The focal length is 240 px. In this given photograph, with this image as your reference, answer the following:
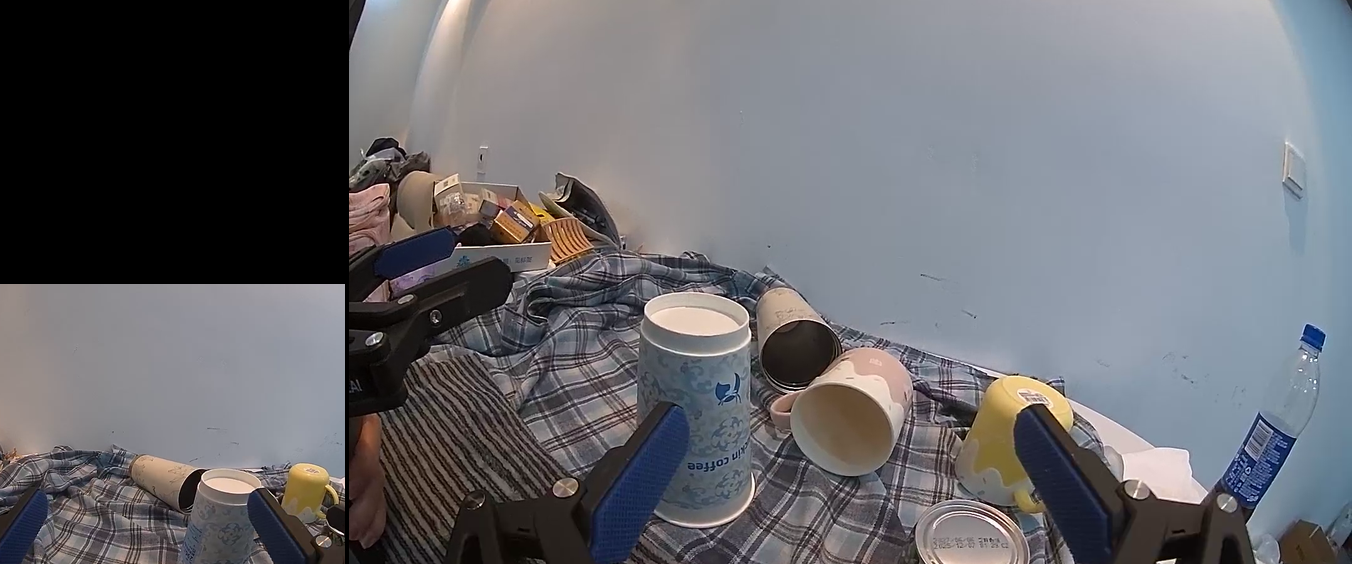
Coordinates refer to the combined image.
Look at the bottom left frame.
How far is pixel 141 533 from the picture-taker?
312 millimetres

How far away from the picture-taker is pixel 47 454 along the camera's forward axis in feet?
1.45

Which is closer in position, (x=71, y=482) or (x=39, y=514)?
(x=39, y=514)

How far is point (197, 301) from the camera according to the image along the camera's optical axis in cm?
56.9

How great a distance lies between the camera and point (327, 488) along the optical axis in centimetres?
35.6

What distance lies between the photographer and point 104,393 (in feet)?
1.87

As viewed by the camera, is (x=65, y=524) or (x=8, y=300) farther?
(x=8, y=300)

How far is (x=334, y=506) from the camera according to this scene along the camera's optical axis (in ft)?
0.47

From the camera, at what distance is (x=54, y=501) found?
1.258ft

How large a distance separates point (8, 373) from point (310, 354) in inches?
34.82

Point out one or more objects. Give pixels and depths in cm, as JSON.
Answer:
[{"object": "checked cloth", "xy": [101, 531], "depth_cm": 32.3}, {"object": "paper cup", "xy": [212, 537], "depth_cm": 20.1}]

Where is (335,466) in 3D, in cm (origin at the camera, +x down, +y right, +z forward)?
(15.9, 62.1, 75.2)

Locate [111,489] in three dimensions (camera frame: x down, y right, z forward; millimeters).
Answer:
(128, -117, 443)

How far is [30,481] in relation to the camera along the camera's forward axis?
330mm

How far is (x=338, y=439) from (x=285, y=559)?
0.87 m

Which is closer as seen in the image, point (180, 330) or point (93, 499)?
point (93, 499)

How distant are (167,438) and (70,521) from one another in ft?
1.13

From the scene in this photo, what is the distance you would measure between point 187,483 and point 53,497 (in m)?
0.25
